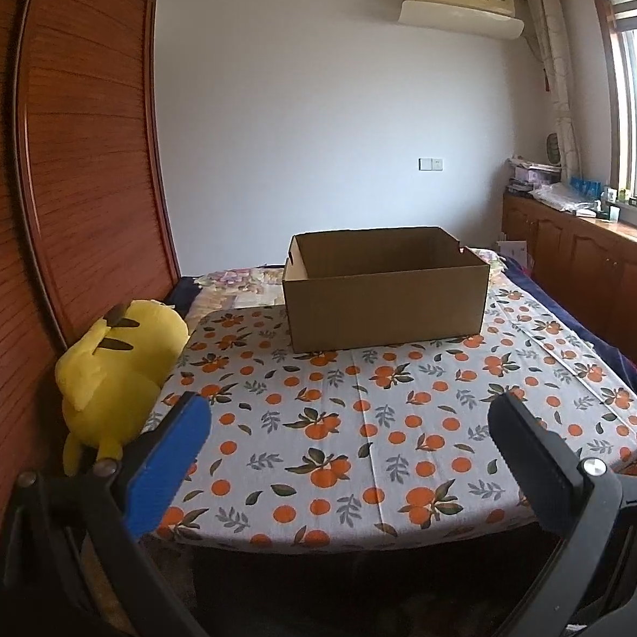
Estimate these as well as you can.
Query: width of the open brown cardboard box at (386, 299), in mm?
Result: 301 mm
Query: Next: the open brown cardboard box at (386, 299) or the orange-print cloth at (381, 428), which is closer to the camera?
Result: Should be the orange-print cloth.
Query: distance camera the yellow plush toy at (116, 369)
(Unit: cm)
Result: Roughly 54.1 cm from the viewpoint.
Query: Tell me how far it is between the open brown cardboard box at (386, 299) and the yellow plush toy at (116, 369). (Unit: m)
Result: Just about 0.550 m.
